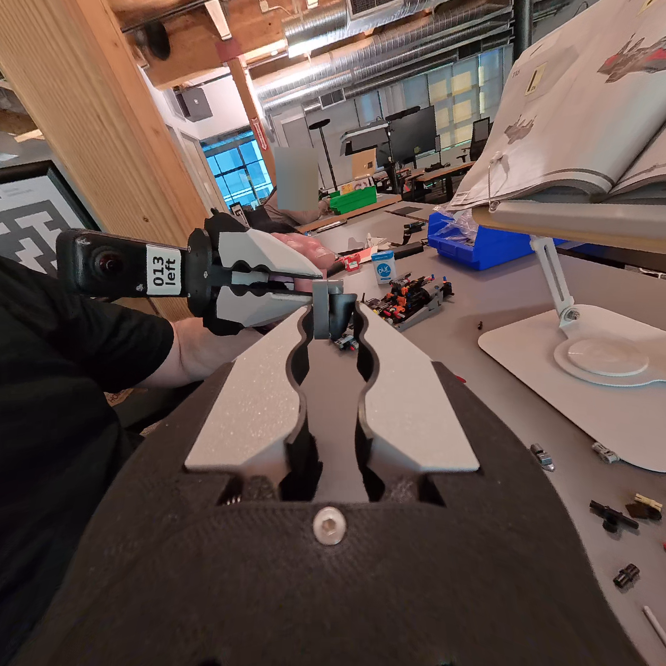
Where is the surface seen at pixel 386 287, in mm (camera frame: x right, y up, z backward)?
(127, 107, -660)

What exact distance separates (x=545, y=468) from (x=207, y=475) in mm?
277

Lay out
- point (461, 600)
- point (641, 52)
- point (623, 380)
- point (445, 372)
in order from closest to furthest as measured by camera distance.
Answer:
point (461, 600), point (445, 372), point (641, 52), point (623, 380)

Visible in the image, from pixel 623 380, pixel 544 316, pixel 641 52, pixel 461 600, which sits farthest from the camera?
pixel 544 316

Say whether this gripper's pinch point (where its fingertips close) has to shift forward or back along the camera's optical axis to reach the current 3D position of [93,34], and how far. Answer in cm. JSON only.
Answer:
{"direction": "forward", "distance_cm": 32.9}

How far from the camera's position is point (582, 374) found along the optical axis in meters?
0.290

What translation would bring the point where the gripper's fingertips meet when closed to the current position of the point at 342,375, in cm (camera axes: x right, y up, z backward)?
(1.4, -7.9, -26.6)

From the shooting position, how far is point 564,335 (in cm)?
35.1

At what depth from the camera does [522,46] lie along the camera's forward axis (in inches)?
31.81

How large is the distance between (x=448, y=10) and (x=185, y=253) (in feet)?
23.888

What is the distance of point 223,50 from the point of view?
396.9 centimetres

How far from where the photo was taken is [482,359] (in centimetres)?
36.3

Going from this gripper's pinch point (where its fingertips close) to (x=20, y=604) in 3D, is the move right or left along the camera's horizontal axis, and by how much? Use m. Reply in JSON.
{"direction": "left", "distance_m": 0.188}

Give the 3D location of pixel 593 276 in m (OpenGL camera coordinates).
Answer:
(0.418, 0.090, -0.449)

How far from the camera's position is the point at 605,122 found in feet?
0.648

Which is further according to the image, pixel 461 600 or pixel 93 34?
pixel 93 34

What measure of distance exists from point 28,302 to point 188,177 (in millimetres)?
560

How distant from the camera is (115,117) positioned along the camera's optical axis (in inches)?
20.75

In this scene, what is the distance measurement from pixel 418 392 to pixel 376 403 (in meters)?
0.014

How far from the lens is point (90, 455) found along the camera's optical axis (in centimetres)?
24.2

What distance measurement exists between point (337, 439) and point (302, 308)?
0.240 m

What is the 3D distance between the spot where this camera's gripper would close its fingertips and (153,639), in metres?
0.130

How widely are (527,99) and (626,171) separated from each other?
20.4 centimetres

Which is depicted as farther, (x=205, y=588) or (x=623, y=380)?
(x=623, y=380)

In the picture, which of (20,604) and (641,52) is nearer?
(20,604)

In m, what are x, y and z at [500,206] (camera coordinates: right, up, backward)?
(0.173, 0.131, -0.289)

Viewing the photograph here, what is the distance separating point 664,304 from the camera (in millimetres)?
352
